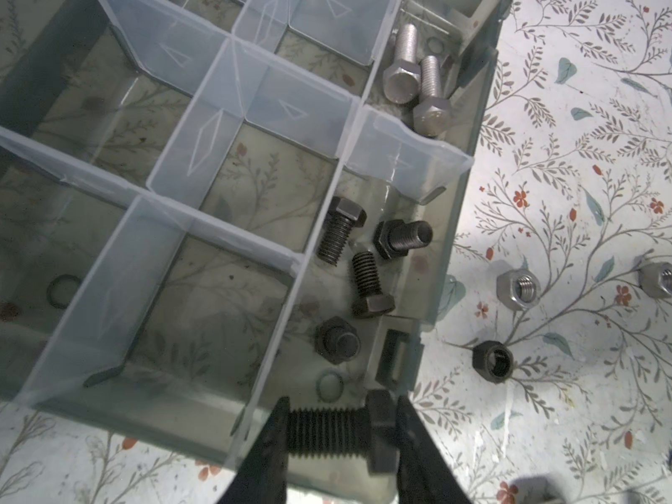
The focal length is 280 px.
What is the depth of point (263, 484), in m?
0.062
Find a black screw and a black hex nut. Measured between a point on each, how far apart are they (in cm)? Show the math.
Black screw: at (346, 214), depth ≈ 15.5 cm
Black hex nut: at (491, 354), depth ≈ 17.9 cm
Offset across the image ≈ 12.2 cm
Depth offset = 17.9 - 15.5 = 2.4 cm
Distance = √(offset across the image² + depth offset²) = √(12.2² + 2.4²) = 12.4 cm
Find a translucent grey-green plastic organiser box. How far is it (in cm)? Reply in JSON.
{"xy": [245, 88], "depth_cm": 14.5}
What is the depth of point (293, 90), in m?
0.135
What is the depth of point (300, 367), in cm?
15.8
